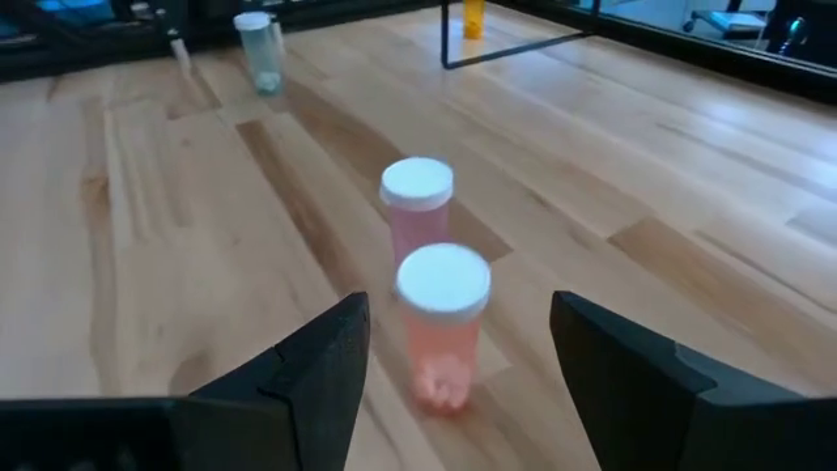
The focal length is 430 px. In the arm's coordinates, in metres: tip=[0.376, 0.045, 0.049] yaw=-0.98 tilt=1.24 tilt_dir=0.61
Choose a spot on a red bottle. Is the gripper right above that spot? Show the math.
Red bottle: at (444, 329)
Going straight down, the gripper lands at: (468, 318)
Error right in the image ≈ -0.007 m
Error up in the image ≈ 0.001 m
Image right, in the arm's axes = (cos(yaw), sin(yaw)) = (cos(-0.98), sin(-0.98)) = (0.557, -0.830)
Image up, in the arm's axes = (-sin(yaw), cos(yaw)) = (0.830, 0.557)
Move = error right × image right + error up × image up = -0.007 × (0.557, -0.830) + 0.001 × (0.830, 0.557) = (-0.003, 0.006) m
New position = tip + move = (0.376, 0.045) + (-0.003, 0.006) = (0.373, 0.051) m
Length of the move = √((-0.003)² + 0.006²) = 0.007 m
Lined up (within 0.02 m)? 0.007 < 0.02, so yes
